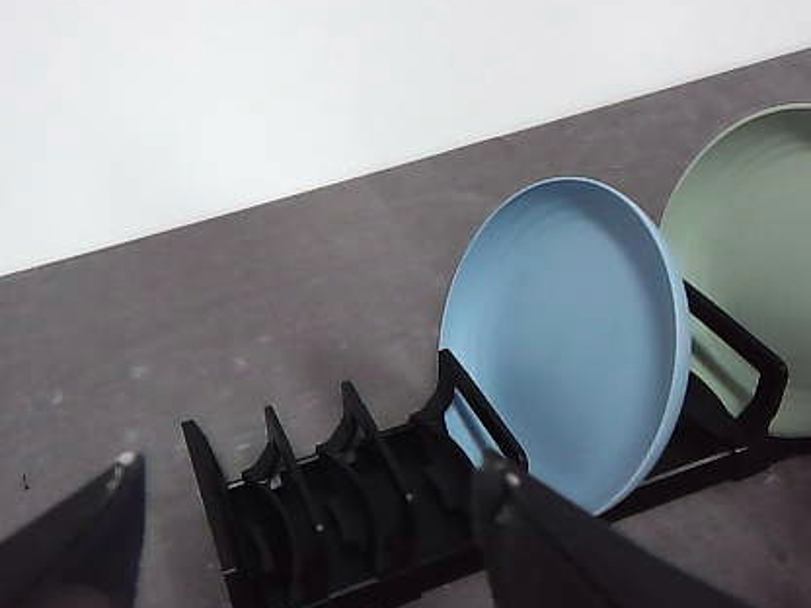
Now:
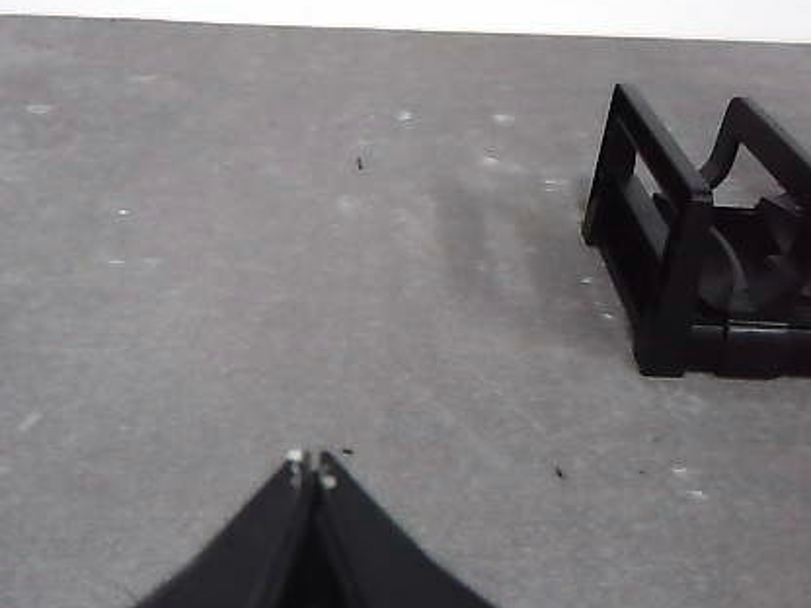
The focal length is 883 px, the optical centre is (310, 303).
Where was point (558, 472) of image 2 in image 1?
out of view
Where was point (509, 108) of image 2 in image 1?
[144, 354]
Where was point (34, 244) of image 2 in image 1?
out of view
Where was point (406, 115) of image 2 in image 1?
[59, 396]
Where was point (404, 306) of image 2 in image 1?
out of view
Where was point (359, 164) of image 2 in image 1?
[25, 484]
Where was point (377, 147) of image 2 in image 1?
[38, 452]
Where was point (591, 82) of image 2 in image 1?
[207, 291]
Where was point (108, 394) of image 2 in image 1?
out of view
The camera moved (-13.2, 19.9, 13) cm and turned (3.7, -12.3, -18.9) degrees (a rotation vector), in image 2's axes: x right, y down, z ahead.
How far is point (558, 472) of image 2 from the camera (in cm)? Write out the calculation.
Same point in image 1: out of view, so can't triangulate
Depth by eye ≈ 30.6 cm
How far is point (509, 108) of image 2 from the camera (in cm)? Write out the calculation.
Same point in image 1: (144, 354)
Lens distortion: small
Corrected for the turn = (144, 354) rotated by (-3.7, 12.3, 18.9) degrees = (315, 384)
Shift in y = 384 - 108 = 276 px
Pixels from centre = 384 - 303 = 81 px
Depth = (focal length × move down - pixels from centre × move ahead) / shift = (883 × 19.9 - 81 × 13) / 276 = (17571.7 - 1053) / 276 = 16518.7 / 276 = 59.9 cm
